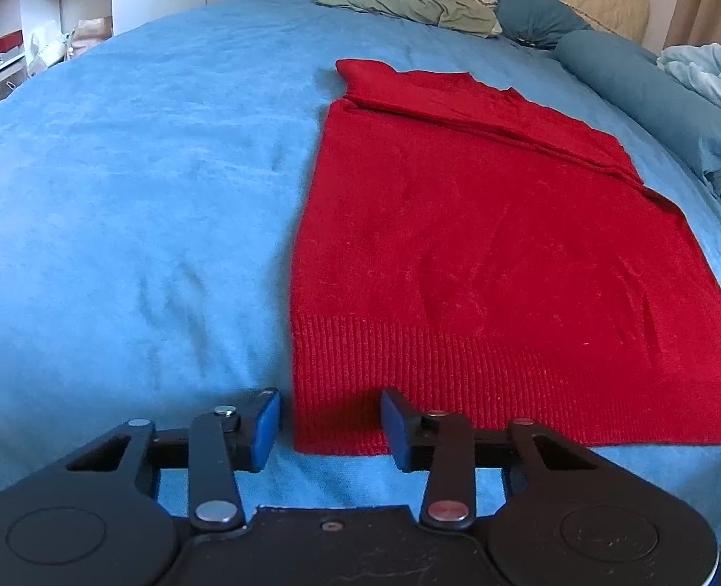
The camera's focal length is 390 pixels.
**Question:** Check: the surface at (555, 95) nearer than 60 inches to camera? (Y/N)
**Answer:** Y.

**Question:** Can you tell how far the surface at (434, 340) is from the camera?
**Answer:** The range from the camera to the surface at (434, 340) is 7.0 inches.

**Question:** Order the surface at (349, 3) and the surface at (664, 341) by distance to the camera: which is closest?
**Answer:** Weighing the surface at (349, 3) against the surface at (664, 341) for camera distance, the nearer is the surface at (664, 341).

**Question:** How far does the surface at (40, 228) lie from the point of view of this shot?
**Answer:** The image puts the surface at (40, 228) at a depth of 7.3 inches.

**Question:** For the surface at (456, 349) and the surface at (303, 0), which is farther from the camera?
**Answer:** Between the surface at (456, 349) and the surface at (303, 0), the more distant from the lens is the surface at (303, 0).

